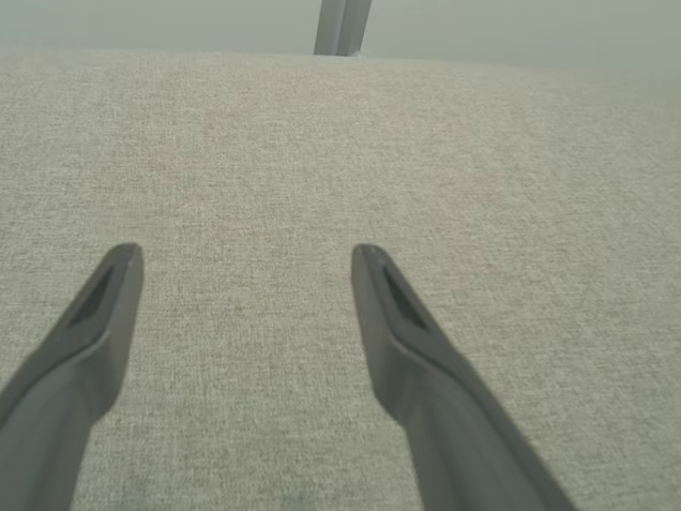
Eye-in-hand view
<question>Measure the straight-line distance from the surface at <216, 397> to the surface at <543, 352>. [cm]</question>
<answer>about 11.7 cm</answer>
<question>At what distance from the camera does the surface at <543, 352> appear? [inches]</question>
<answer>about 8.1 in</answer>
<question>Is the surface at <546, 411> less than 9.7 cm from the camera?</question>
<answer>no</answer>
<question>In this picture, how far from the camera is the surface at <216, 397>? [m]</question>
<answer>about 0.164 m</answer>
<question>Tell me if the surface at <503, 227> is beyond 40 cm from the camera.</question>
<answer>no</answer>
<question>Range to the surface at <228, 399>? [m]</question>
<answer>about 0.164 m</answer>
